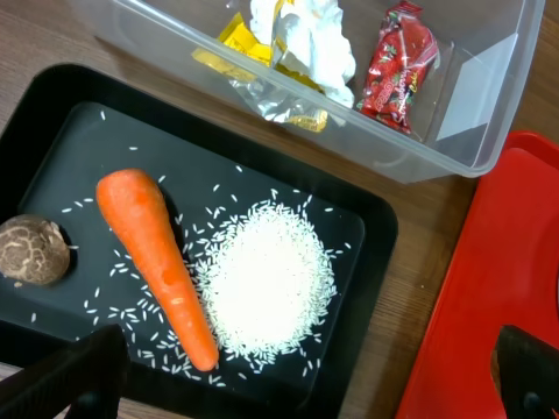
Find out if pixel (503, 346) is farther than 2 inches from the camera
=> yes
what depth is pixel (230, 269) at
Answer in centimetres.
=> Maybe 29.5 centimetres.
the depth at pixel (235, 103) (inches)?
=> I'd estimate 11.9 inches.
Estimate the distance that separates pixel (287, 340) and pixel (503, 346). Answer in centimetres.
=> Close to 22.7 centimetres.
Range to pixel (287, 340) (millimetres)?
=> About 297 millimetres from the camera.
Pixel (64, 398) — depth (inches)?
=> Close to 3.0 inches.
